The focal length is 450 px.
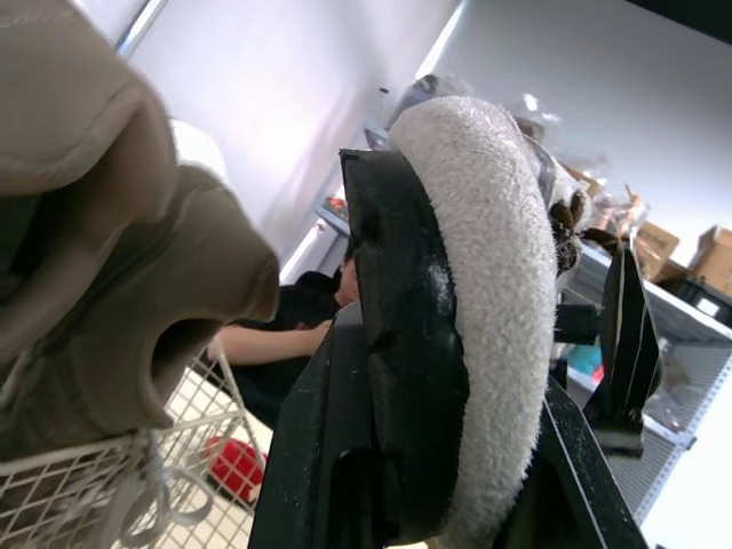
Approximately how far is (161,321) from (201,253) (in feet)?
0.087

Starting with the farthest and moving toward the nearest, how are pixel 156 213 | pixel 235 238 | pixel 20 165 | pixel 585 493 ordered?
pixel 235 238 > pixel 156 213 > pixel 20 165 > pixel 585 493

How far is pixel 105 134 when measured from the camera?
94 millimetres

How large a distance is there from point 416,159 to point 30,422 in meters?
0.170

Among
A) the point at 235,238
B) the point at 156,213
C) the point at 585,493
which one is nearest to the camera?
the point at 585,493

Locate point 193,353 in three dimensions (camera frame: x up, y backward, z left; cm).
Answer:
(-3.3, -18.0, 7.0)

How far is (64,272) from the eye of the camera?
10.8 cm

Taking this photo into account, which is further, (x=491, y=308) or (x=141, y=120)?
(x=141, y=120)

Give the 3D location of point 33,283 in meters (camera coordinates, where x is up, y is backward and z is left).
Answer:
(-0.003, -0.106, 0.080)

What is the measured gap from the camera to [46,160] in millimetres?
85

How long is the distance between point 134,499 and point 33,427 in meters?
0.051

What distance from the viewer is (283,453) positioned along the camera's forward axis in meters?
0.060

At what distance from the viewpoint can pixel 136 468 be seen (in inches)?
7.15

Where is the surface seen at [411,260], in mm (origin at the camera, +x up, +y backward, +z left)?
(2, -60, -6)

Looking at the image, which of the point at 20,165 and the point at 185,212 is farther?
the point at 185,212

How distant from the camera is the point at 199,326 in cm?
17.5

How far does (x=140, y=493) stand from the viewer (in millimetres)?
184

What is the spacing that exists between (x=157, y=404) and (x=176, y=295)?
0.151 ft

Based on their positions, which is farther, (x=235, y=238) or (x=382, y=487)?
(x=235, y=238)

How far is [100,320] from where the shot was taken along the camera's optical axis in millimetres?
153

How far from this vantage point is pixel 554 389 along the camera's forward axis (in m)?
0.071

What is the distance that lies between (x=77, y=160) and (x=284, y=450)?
0.072 m

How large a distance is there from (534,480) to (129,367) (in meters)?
0.140
